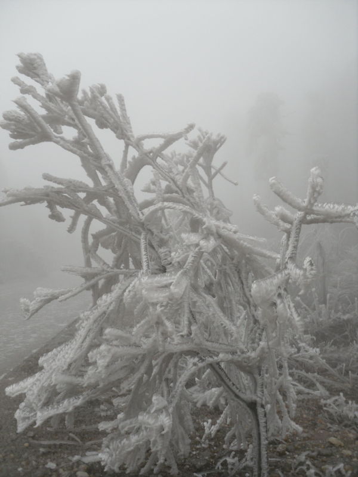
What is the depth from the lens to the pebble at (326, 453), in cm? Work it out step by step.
Edges: (318, 453), (332, 452)
True size across the view ≈ 5.6 cm
Size in pixels = √((332 - 318)² + (453 - 452)²) = 14 px
Focal length ≈ 320 px
Depth = focal length × true size / size in pixels = 320 × 5.6 / 14 = 128.0 cm
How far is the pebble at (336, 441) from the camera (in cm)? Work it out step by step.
Edges: (328, 438), (343, 446)
True size across the view ≈ 7.0 cm
Size in pixels = √((343 - 328)² + (446 - 438)²) = 17 px
Depth = focal length × true size / size in pixels = 320 × 7.0 / 17 = 131.8 cm
